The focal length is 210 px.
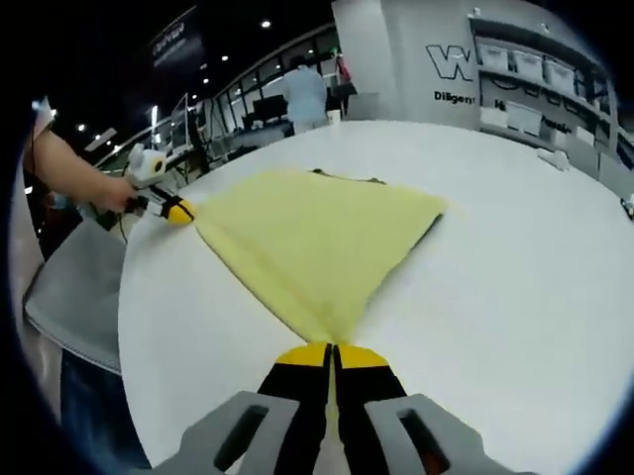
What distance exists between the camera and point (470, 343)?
4.07 inches

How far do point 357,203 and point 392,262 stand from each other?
0.111 m

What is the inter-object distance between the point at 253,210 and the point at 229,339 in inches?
8.15

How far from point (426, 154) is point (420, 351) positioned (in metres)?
0.418

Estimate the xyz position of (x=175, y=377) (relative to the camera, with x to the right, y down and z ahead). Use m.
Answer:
(-0.124, 0.106, 0.112)

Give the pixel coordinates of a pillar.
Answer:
(426,74)

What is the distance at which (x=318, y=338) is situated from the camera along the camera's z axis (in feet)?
0.429

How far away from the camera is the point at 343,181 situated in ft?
0.997

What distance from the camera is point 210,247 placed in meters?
0.247

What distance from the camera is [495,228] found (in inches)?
7.05

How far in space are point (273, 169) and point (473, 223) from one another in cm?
41.7

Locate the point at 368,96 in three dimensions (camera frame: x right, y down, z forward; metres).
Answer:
(0.445, -1.713, 1.893)

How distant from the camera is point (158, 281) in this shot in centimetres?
21.2

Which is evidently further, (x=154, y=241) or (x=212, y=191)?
(x=212, y=191)

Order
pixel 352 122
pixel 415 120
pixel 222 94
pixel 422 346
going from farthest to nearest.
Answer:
pixel 222 94, pixel 415 120, pixel 352 122, pixel 422 346

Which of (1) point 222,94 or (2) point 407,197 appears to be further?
(1) point 222,94

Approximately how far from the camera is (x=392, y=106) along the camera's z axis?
78.71 inches

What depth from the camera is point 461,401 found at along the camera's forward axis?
3.05 inches
